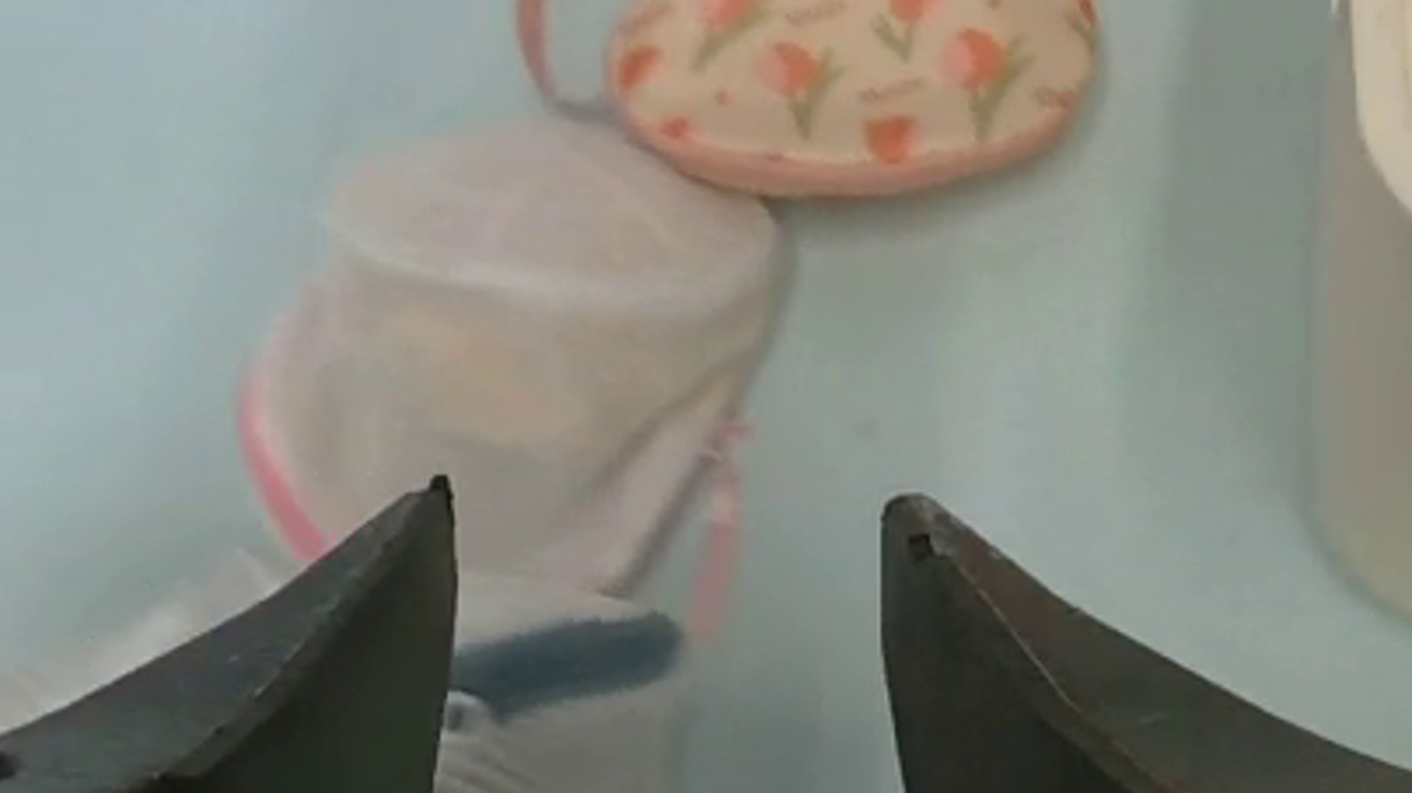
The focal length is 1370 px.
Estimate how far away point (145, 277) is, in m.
0.591
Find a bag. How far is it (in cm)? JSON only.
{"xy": [536, 312], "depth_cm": 41.9}
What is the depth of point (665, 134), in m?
0.477
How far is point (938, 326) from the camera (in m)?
0.471
